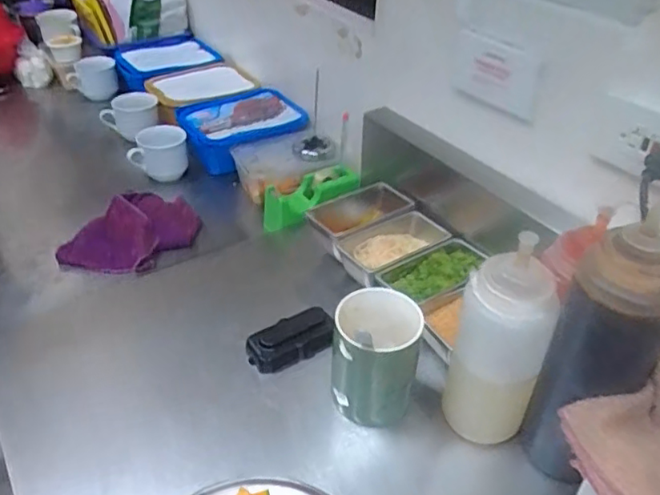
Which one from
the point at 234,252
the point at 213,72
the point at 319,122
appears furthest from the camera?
the point at 213,72

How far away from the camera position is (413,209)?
0.80 metres

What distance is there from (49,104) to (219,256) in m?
0.72

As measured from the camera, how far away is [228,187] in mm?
1059

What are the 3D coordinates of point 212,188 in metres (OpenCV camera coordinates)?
(-0.209, -0.105, 1.061)

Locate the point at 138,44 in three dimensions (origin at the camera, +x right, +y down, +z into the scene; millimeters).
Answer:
(-408, -432, 1270)

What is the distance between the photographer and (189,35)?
1.28m

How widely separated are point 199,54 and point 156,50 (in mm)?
89

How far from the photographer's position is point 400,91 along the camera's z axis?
2.784 ft

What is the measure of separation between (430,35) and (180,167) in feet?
1.57

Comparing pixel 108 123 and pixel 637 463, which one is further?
pixel 108 123

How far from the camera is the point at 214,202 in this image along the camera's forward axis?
1.06 metres

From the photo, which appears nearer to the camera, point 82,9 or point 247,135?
point 247,135

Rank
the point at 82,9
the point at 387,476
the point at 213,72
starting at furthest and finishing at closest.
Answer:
the point at 82,9, the point at 213,72, the point at 387,476

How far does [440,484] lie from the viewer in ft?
2.00

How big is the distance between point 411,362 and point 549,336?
13.2 cm

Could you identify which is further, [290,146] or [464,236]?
[290,146]

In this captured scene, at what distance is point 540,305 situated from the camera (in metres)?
0.49

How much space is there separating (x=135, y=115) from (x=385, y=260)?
2.001 ft

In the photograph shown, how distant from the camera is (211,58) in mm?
1215

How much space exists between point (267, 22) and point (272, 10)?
0.211 ft

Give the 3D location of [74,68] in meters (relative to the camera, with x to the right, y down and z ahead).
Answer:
(-0.518, -0.362, 1.208)

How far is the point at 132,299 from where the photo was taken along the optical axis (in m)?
0.77
